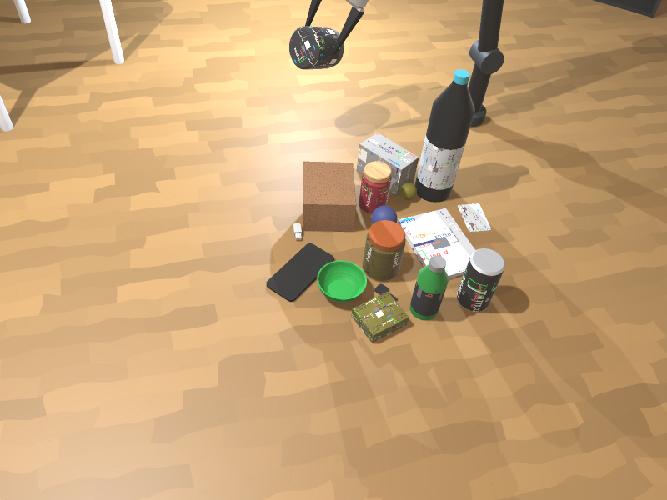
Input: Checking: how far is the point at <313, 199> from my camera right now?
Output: Estimated at 1.23 m.
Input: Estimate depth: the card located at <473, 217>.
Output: Somewhere near 1.34 m.
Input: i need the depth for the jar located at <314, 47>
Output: The camera is 1.25 m from the jar located at <314, 47>.
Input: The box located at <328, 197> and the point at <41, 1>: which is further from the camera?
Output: The point at <41, 1> sits farther back.
